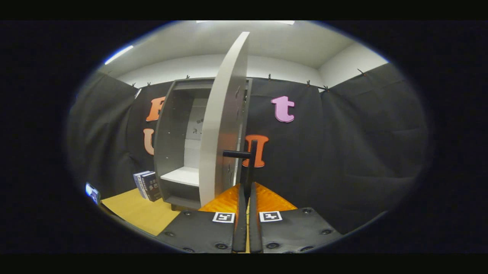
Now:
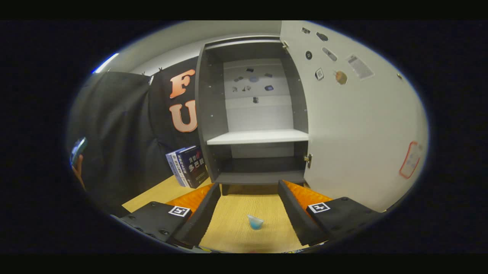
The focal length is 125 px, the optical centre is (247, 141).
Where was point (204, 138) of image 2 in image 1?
[158, 171]
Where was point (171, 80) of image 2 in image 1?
[152, 101]
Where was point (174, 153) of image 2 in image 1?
[139, 175]
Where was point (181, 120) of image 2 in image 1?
[150, 143]
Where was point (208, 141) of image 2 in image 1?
[160, 176]
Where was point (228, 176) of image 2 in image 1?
[175, 199]
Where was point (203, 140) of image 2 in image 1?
[158, 173]
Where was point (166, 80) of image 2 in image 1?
[148, 100]
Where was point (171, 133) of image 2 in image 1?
[141, 151]
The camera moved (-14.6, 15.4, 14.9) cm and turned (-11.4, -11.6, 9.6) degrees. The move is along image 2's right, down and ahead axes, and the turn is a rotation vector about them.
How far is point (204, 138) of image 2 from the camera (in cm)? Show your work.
Match in image 1: (158, 171)
Lens distortion: too large to triangulate
Depth by eye ≈ 45.1 cm
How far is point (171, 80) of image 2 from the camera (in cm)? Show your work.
Match in image 1: (152, 101)
Lens distortion: too large to triangulate
Depth by eye ≈ 87.4 cm
